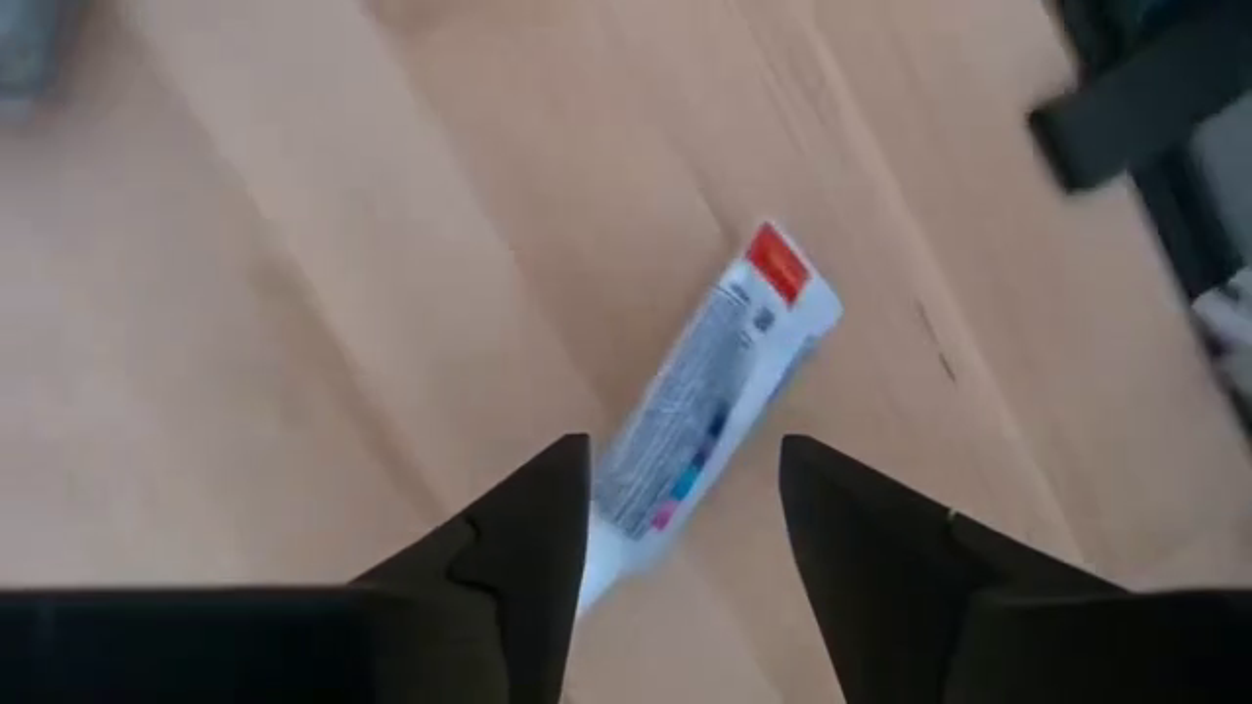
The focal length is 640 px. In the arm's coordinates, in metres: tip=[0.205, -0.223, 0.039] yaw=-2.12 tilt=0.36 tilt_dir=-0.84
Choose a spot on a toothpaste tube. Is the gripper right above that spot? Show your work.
Toothpaste tube: at (715, 399)
Where the gripper would land: (661, 442)
Error right in the picture: about 0.013 m
Error up in the picture: about 0.009 m
Picture right, in the arm's axes = (cos(yaw), sin(yaw)) = (cos(-2.12), sin(-2.12)) = (-0.522, -0.853)
Picture up, in the arm's axes = (-sin(yaw), cos(yaw)) = (0.853, -0.522)
Move = error right * picture right + error up * picture up = 0.013 * (-0.522, -0.853) + 0.009 * (0.853, -0.522) = (0.001, -0.016) m
Target = tip + move = (0.205, -0.223) + (0.001, -0.016) = (0.206, -0.239) m
Distance to move = sqrt(0.001^2 + (-0.016)^2) = 0.016 m
Lined up (within 0.02 m)? 0.016 < 0.02, so yes
